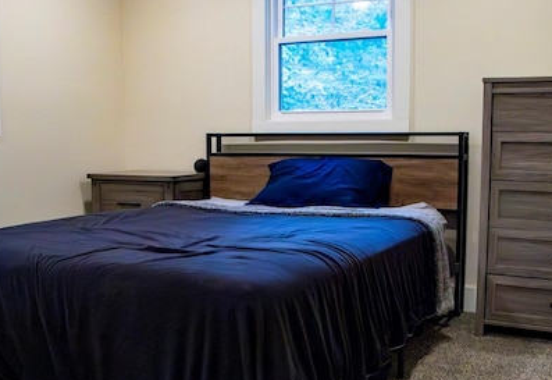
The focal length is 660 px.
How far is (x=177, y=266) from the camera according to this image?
1853 mm

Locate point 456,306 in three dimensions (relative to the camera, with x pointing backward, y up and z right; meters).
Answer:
(-3.47, -0.62, 0.95)

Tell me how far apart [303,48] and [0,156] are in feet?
6.08

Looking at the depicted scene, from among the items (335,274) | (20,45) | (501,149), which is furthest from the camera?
(20,45)

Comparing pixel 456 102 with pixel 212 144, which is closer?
pixel 456 102

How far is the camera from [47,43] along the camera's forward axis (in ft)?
12.8

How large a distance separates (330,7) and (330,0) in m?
0.04

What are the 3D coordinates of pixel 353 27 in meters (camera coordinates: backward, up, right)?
(-3.84, 0.94, 0.45)

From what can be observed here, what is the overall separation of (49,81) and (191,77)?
88 cm

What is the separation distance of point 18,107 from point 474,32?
2524 mm

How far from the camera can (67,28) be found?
13.2 ft

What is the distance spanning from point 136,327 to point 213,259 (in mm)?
296

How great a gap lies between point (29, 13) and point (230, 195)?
61.1 inches

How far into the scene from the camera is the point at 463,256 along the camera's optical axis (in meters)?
3.51

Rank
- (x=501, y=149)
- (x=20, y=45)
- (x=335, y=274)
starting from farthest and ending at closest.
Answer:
(x=20, y=45), (x=501, y=149), (x=335, y=274)

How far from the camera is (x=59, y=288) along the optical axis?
1.97 m

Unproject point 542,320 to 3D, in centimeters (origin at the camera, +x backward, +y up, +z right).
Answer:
(-300, -59, 121)

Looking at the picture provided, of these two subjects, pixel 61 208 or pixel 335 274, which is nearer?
pixel 335 274

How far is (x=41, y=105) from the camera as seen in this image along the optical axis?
3.85 meters

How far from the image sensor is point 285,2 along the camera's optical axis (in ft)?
13.3

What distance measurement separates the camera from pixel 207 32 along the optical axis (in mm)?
4195

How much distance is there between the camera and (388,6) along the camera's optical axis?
373 cm
